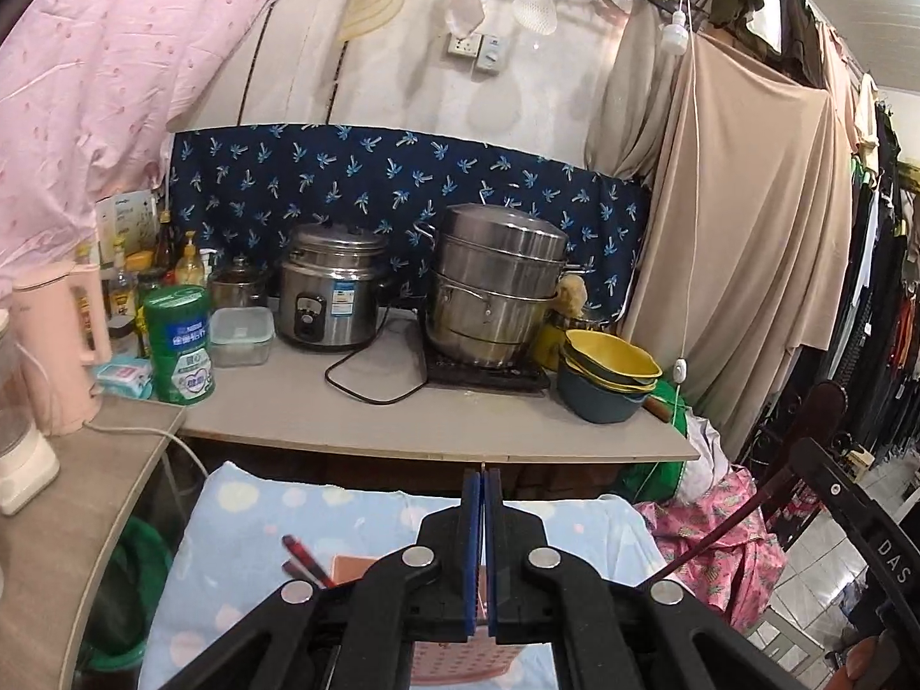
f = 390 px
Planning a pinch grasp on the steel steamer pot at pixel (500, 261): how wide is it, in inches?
Around 10.4 in, I'd say.
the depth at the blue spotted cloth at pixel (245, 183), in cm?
83.5 cm or so.
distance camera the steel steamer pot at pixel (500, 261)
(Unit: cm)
It's 72.2 cm away.
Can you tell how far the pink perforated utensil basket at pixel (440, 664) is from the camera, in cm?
I'd say 28.3 cm.
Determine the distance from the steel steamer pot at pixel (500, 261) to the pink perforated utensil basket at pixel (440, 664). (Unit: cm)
It's about 65.3 cm.
